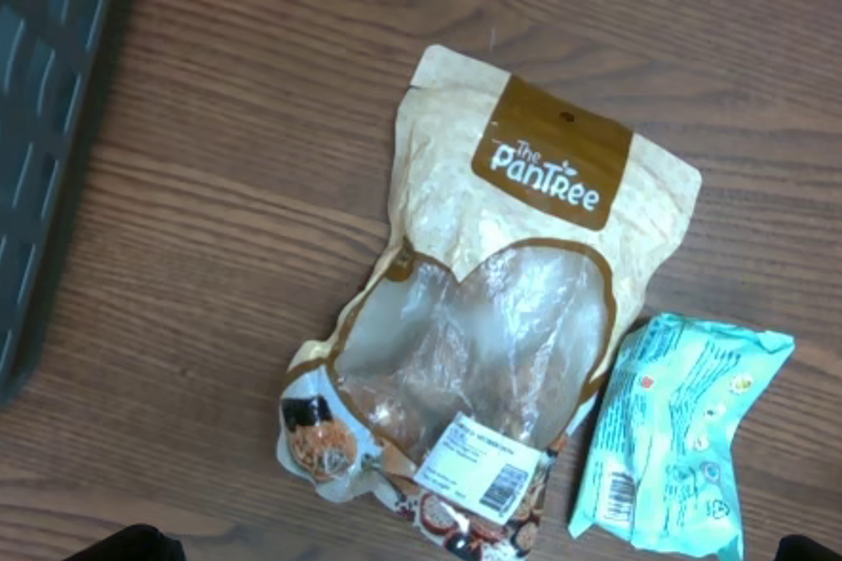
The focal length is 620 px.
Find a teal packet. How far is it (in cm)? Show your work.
Pixel: (698, 367)
Opposite edges: (653, 550), (709, 321)
Size in pixels = sqrt((709 - 653)**2 + (550 - 321)**2) = 236 px
True size ~ 11.2 cm
Distance from the camera = focal length * true size / size in pixels = 620 * 11.2 / 236 = 29.4 cm
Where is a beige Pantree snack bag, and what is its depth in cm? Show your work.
Pixel: (436, 400)
Opposite edges: (385, 502), (572, 104)
Size in pixels = sqrt((572 - 385)**2 + (502 - 104)**2) = 440 px
True size ~ 21.2 cm
Distance from the camera = focal length * true size / size in pixels = 620 * 21.2 / 440 = 29.9 cm
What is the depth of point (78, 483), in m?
0.294
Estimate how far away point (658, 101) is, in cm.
32.2
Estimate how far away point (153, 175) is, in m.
0.299
